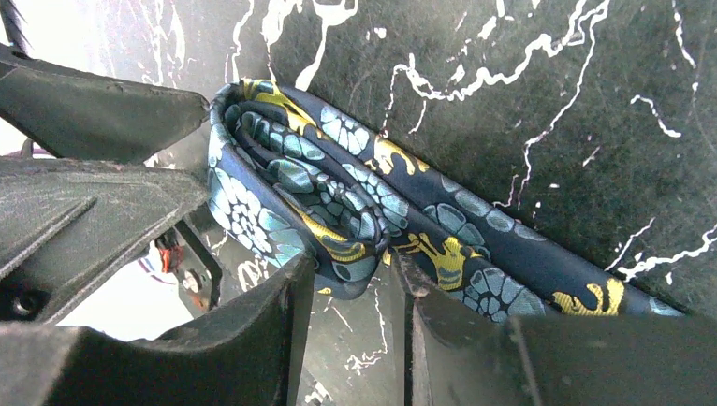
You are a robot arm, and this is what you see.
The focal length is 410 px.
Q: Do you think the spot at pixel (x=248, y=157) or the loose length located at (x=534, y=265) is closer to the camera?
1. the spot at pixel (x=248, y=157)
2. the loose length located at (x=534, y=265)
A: 2
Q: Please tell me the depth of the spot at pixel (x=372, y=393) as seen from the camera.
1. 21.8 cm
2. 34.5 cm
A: 1
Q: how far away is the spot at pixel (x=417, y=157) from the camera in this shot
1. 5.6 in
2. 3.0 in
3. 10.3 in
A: 1
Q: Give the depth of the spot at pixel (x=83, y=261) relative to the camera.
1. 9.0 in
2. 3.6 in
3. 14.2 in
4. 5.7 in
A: 4
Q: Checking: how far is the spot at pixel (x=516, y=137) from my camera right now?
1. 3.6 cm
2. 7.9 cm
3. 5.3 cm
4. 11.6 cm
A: 4
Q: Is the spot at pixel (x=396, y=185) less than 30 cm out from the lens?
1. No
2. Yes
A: 2
